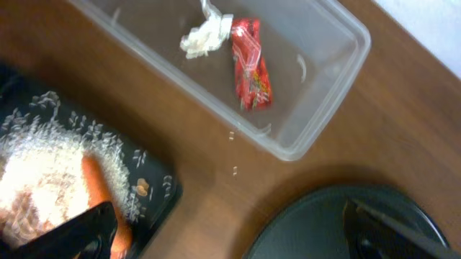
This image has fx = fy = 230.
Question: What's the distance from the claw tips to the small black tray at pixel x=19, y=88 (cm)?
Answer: 33.9 cm

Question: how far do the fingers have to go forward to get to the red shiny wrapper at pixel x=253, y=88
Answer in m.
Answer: 0.262 m

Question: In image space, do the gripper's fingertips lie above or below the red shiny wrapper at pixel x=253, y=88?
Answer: below

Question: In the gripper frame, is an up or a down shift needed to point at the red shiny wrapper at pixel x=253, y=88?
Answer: down

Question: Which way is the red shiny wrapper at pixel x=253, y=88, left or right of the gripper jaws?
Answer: right

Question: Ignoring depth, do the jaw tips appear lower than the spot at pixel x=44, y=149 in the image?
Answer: yes

